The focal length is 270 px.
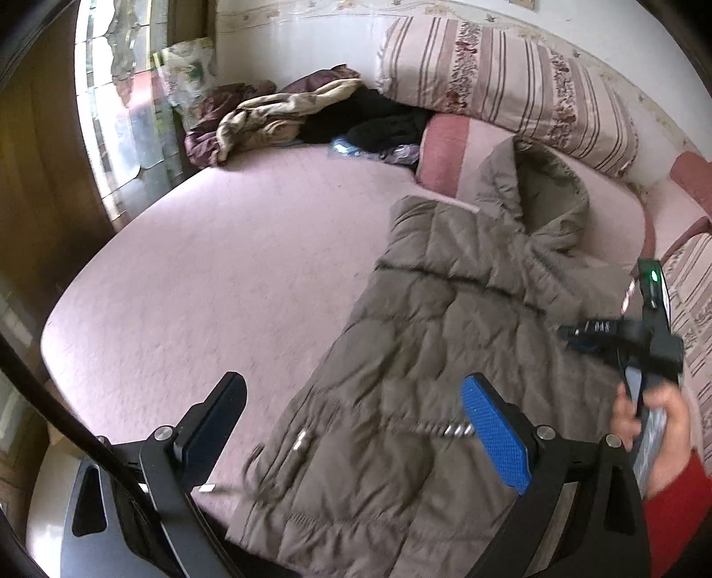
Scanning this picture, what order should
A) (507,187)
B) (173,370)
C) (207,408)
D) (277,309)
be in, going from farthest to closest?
(507,187), (277,309), (173,370), (207,408)

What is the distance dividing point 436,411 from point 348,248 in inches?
10.94

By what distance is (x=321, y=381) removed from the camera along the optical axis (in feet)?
0.787

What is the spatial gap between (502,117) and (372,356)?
68.1cm

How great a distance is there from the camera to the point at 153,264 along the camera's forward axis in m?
0.359

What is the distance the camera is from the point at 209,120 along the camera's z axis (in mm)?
637

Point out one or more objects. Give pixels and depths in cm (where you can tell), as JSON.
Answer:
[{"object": "olive quilted hooded jacket", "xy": [444, 356], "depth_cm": 26.2}, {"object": "window", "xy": [116, 111]}, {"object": "striped pillow", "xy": [511, 85]}, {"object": "pink bed", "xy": [223, 267], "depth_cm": 36.4}]

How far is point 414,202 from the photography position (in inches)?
16.74

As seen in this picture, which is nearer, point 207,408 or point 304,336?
point 207,408

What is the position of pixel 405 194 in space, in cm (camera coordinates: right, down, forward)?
(11.4, -23.5, 58.0)

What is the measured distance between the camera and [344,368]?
24.4 cm

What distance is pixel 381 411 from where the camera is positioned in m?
0.217

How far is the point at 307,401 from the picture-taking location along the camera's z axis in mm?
229

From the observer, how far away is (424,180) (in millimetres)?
654

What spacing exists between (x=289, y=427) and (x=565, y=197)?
2.290 feet

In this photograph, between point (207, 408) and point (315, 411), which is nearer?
point (207, 408)

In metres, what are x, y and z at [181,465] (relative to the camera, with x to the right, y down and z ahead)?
(-0.048, 0.047, 0.055)

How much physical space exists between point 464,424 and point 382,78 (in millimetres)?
765
